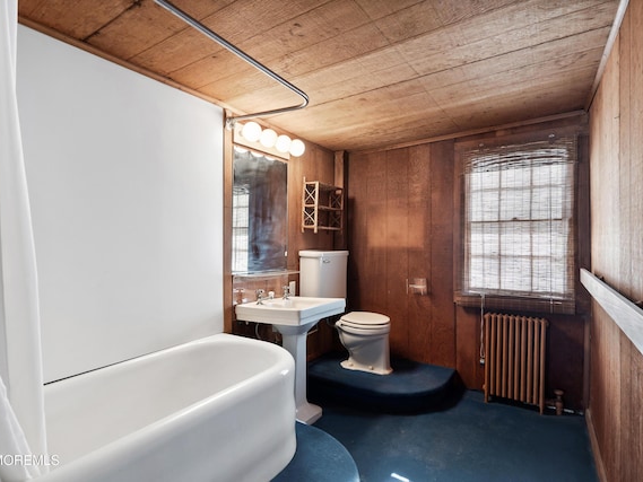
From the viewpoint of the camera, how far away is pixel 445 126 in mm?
3028

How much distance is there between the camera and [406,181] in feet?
11.4

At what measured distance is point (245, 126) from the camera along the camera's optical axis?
265 centimetres

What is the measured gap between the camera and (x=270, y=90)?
7.70 ft

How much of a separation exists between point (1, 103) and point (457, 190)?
3.07 m

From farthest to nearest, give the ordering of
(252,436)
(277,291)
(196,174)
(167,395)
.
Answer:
(277,291) → (196,174) → (167,395) → (252,436)

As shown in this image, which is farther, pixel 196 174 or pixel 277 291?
pixel 277 291

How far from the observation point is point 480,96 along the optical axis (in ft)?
7.92

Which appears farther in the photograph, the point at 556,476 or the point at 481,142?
the point at 481,142

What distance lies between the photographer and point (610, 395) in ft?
5.85

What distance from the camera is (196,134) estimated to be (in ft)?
7.65

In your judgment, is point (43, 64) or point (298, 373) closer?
point (43, 64)

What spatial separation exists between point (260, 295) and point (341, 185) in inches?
61.8

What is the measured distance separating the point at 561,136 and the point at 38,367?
133 inches

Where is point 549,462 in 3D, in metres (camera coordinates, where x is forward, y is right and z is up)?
(2.15, 1.35, -1.31)

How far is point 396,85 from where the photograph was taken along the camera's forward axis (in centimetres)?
223

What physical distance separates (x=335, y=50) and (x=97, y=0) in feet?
3.50

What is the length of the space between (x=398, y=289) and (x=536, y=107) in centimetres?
187

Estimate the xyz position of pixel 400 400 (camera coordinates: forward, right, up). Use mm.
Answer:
(2708, 596, -1209)

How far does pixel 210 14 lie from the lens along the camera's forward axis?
4.97 ft

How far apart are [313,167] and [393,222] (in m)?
0.97

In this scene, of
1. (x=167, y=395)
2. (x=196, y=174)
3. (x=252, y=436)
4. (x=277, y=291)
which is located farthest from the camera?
(x=277, y=291)

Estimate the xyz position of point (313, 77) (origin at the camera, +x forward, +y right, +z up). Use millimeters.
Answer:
(2140, -51, 992)
